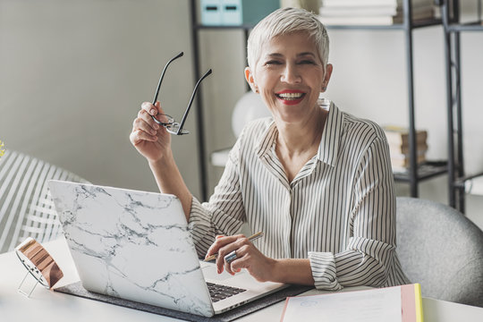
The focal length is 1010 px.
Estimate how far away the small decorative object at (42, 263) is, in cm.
183.6
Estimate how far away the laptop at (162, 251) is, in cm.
168.8
